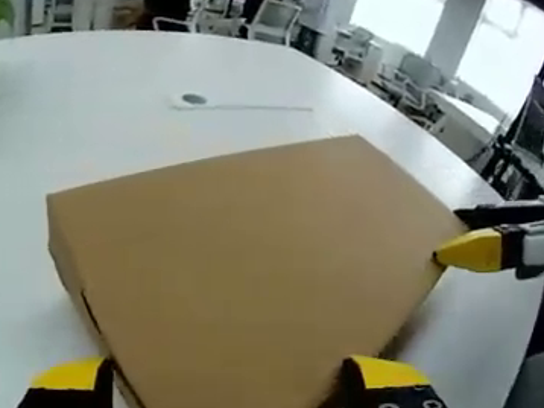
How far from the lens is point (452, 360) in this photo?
252 mm

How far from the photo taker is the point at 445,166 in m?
0.679

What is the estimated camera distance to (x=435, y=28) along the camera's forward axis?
4170 mm

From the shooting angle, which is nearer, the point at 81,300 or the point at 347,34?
the point at 81,300

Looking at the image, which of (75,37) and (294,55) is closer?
(75,37)

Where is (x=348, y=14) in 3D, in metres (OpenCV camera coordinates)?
(1.505, -3.473, 5.088)

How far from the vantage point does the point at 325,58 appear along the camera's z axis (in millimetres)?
4178

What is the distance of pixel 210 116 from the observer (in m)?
0.467

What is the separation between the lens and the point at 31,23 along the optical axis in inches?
77.36

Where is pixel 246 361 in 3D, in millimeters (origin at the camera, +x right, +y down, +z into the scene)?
(-8, 56, 106)

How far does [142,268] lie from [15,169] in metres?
0.262

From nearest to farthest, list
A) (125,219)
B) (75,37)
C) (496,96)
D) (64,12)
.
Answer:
(125,219) < (75,37) < (64,12) < (496,96)

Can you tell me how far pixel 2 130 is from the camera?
298 mm

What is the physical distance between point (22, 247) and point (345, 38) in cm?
511.3

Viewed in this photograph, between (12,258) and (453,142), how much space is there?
2.882 meters

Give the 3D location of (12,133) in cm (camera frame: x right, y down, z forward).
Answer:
(-32.0, -9.6, 30.0)

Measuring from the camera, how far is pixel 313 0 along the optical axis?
10.169 ft

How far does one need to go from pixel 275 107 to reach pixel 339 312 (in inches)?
19.59

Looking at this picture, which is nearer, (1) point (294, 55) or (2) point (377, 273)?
(2) point (377, 273)

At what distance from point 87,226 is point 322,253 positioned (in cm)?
11.5

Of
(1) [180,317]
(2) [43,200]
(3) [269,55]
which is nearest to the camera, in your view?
(1) [180,317]

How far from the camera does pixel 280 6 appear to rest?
2.783 meters

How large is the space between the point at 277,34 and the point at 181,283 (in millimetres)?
3395
